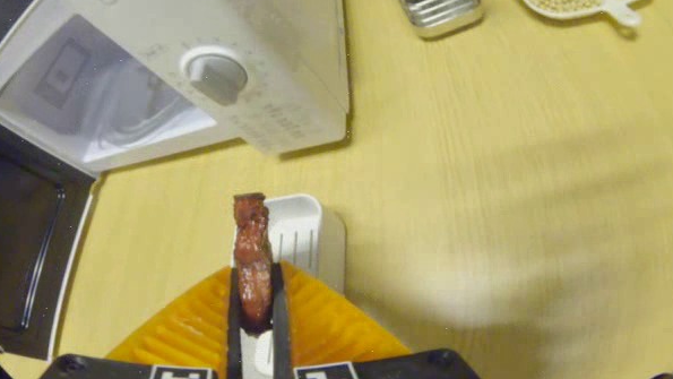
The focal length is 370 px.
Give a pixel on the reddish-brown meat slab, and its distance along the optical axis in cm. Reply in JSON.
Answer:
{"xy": [252, 258], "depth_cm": 13.1}

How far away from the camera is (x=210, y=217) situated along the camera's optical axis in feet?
1.102

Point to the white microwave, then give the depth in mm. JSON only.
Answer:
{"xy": [205, 39], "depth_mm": 177}

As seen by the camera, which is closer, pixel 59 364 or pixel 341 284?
pixel 59 364

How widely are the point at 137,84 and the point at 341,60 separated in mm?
320

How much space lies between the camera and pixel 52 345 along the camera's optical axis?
346mm

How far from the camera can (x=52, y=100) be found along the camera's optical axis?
375 millimetres

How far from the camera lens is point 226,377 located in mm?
78

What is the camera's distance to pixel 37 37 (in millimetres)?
191

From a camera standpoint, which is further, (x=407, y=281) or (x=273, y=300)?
(x=407, y=281)

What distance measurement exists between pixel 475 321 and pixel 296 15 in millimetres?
261

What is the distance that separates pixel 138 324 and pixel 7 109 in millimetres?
346

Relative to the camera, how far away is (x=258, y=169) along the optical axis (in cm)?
33.7

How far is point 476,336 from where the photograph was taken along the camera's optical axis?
0.657ft

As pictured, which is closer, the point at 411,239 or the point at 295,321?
the point at 295,321

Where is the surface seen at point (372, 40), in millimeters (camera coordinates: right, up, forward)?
(44, 171, 346)

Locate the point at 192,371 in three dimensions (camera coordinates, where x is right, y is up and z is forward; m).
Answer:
(-0.029, -0.051, 0.071)

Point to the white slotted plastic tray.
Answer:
[307,233]

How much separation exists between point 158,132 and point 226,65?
21.9 centimetres

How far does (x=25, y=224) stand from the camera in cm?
34.7
